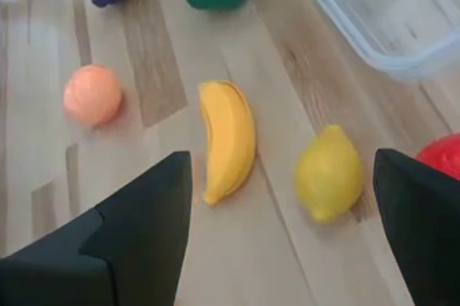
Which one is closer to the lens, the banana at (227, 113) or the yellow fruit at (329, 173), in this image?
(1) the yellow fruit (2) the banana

1

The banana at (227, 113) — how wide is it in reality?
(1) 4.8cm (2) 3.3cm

2

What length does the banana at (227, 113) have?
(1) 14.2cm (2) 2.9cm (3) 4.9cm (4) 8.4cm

4

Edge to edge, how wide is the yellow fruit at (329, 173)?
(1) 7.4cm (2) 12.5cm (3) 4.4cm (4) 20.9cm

3

